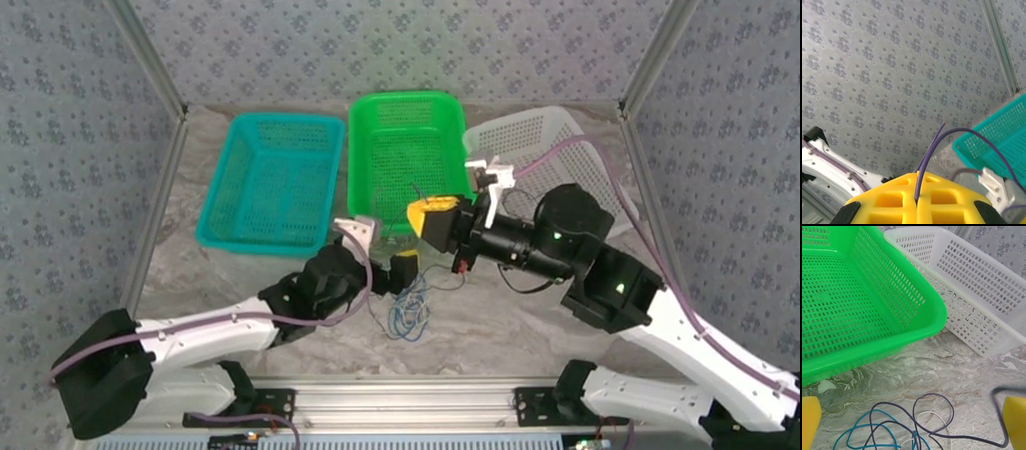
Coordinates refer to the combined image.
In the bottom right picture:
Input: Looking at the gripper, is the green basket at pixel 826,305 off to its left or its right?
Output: Left.
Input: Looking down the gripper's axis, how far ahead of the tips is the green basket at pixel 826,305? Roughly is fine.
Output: 24 centimeters.
